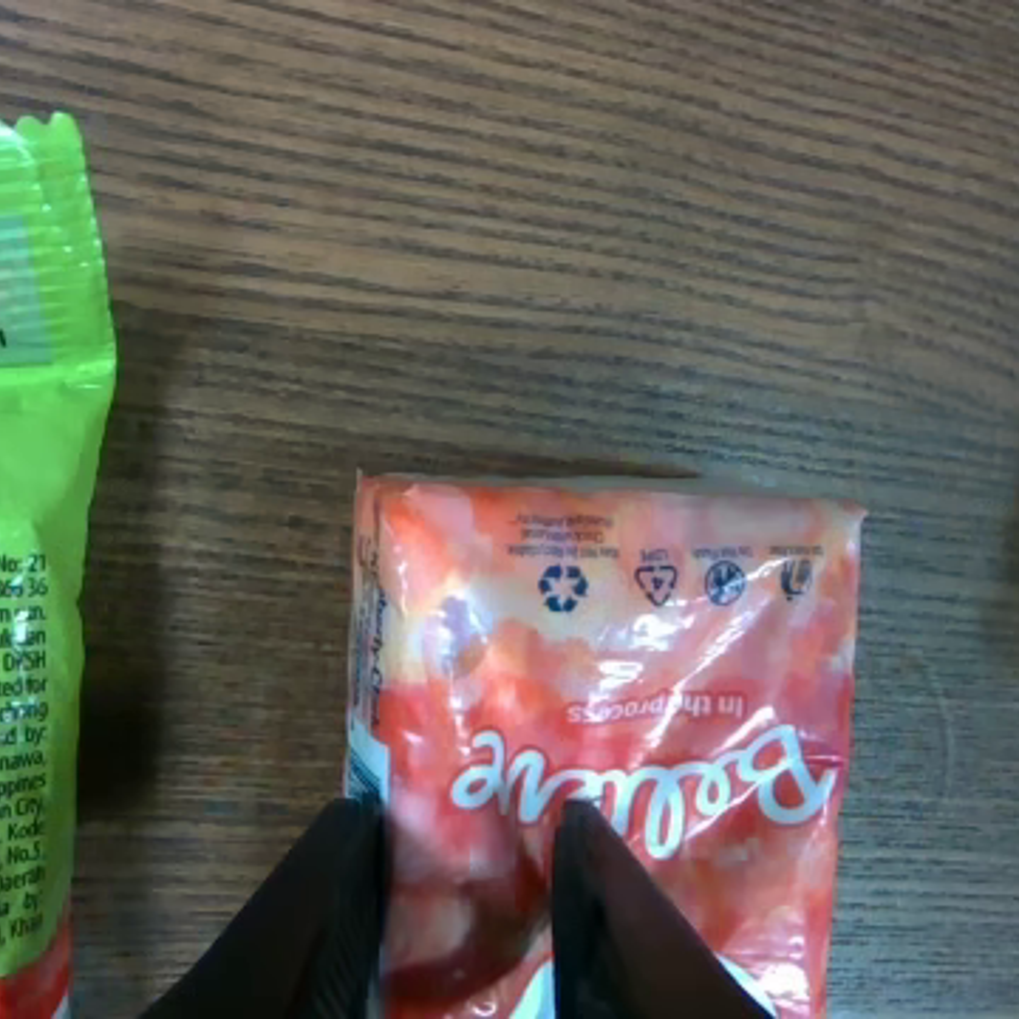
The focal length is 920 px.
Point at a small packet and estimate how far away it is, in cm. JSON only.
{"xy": [604, 632], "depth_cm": 8.9}
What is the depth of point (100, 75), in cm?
10.0
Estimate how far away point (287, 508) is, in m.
0.108
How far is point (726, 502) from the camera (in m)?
0.094
